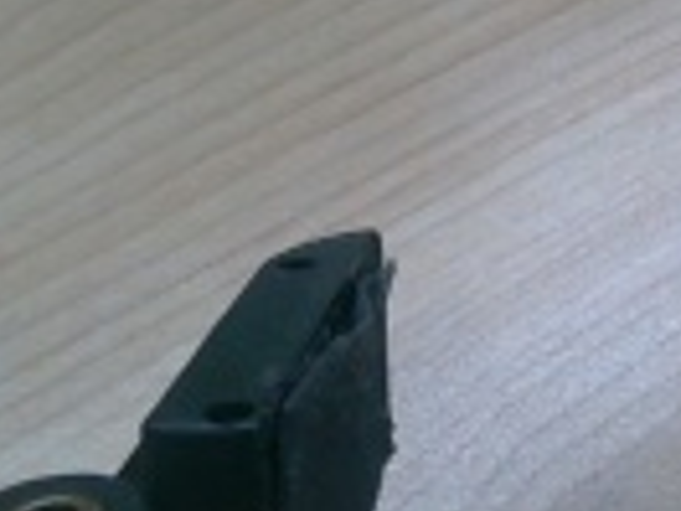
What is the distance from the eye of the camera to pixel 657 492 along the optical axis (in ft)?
0.41

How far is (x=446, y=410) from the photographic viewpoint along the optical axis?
0.440ft

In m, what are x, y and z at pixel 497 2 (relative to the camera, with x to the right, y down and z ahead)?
(0.025, -0.040, 0.177)

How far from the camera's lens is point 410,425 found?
13.4 cm

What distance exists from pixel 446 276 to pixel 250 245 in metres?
0.03

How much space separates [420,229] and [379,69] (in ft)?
0.10

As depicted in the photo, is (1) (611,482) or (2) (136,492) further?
(1) (611,482)

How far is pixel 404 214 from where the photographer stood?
153 mm

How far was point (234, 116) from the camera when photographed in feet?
0.55

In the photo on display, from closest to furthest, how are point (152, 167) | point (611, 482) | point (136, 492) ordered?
point (136, 492) → point (611, 482) → point (152, 167)

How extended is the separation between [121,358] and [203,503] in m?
0.07

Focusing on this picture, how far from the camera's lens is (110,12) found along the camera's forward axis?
183mm

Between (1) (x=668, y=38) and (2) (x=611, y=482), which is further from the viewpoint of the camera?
(1) (x=668, y=38)

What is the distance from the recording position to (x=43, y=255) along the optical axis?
0.16 metres

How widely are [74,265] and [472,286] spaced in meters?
0.05

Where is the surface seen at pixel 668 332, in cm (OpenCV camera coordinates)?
(4.1, 1.0, 13.7)

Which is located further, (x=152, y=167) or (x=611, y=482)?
(x=152, y=167)

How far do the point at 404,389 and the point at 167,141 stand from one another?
0.176 feet

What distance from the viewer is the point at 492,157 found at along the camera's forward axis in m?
0.16

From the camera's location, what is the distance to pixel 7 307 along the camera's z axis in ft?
0.50

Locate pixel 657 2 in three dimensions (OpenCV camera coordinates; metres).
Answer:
(0.051, -0.040, 0.173)

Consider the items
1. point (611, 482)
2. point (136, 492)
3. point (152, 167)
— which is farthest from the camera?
point (152, 167)
